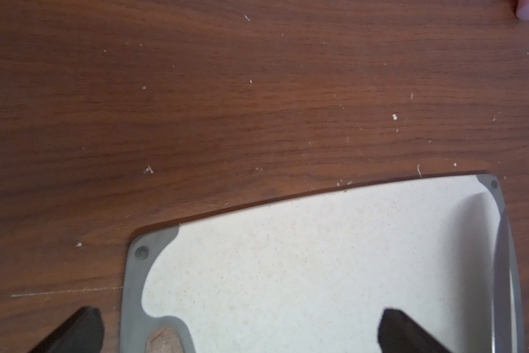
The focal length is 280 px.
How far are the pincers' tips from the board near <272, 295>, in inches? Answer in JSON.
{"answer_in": 4.2}
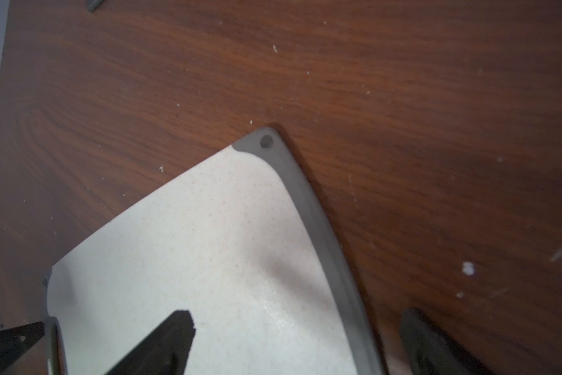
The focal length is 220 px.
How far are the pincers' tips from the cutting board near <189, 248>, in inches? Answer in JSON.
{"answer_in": 3.6}
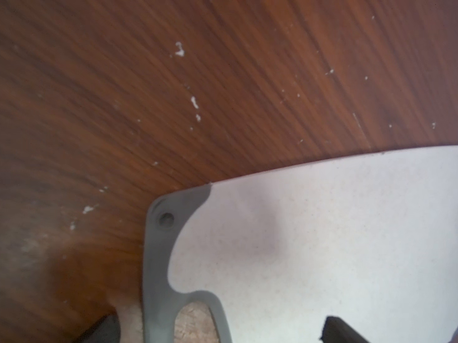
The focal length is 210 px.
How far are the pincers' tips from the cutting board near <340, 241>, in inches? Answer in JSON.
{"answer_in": 3.9}
